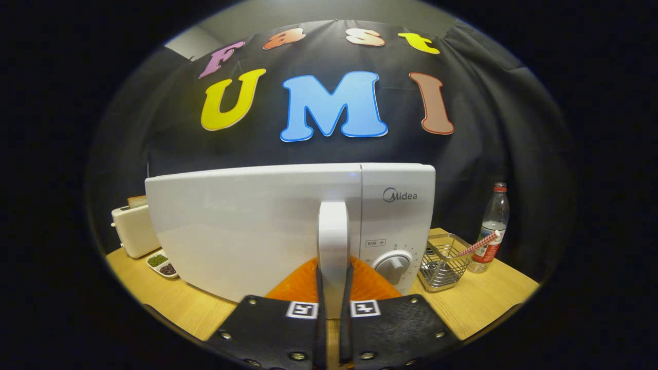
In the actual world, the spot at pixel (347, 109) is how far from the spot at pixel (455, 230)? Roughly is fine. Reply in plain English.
Around 64 cm.
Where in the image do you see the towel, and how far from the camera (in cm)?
I don't see the towel anywhere in the frame.
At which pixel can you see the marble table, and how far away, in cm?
I can't tell, because I don't see any marble table.
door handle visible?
Yes.
